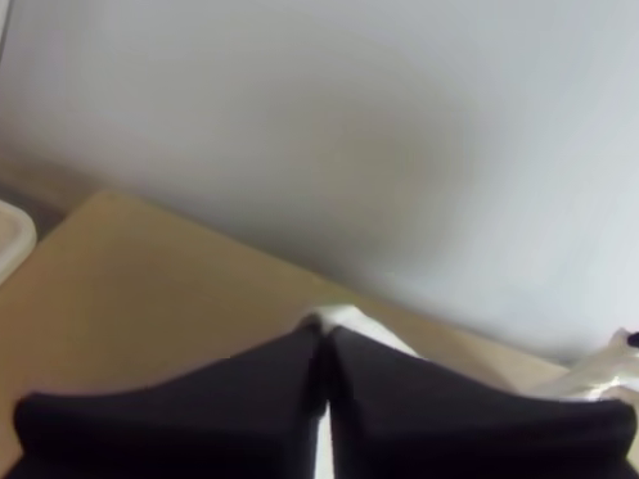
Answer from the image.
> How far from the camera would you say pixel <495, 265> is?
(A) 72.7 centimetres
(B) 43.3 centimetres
A
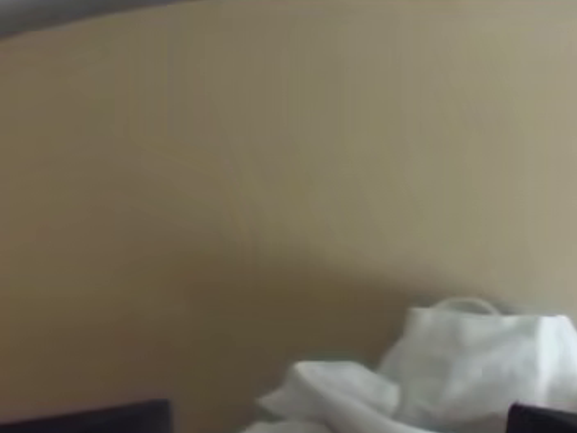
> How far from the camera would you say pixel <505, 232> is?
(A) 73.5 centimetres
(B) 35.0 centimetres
B
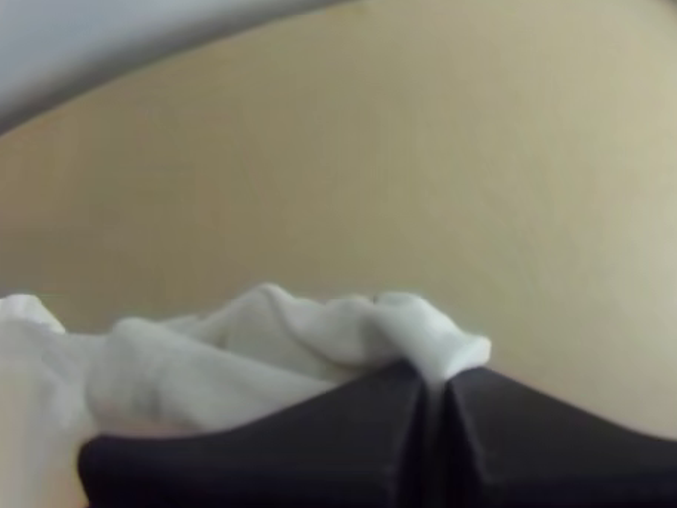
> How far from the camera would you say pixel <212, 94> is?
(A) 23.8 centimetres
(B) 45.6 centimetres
B
